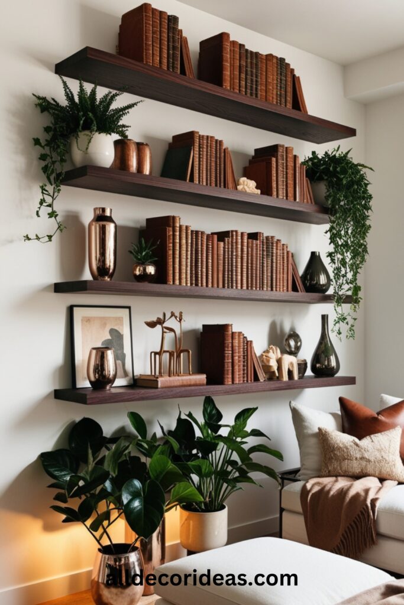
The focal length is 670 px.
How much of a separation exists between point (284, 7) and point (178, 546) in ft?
9.36

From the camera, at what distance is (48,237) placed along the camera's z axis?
116 inches

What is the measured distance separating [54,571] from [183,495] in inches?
27.0

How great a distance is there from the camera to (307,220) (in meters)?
4.01

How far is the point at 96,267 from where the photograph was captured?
295 centimetres

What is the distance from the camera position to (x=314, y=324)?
4.14m

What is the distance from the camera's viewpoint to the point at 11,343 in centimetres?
286

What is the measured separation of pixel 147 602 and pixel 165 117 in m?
2.28

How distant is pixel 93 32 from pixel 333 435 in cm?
226

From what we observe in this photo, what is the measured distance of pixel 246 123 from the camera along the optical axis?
12.3 feet

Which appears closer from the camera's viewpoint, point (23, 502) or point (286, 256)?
point (23, 502)

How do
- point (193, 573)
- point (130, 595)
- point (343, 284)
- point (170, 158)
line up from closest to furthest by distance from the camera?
point (193, 573) < point (130, 595) < point (170, 158) < point (343, 284)

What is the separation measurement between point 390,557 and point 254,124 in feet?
7.66

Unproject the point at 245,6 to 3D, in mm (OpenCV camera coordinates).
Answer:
(230, -1556, 3537)

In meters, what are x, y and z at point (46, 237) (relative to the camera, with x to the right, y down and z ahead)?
(-0.69, -0.29, 2.97)

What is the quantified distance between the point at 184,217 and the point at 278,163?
61 cm

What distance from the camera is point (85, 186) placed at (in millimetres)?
3029

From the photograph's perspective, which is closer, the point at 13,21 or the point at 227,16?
the point at 13,21

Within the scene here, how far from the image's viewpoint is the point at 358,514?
3018 mm

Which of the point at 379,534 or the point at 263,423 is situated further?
the point at 263,423

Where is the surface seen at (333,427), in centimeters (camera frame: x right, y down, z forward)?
(70, 66, 357)

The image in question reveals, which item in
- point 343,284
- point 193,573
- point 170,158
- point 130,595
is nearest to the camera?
point 193,573

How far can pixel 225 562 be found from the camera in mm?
2182
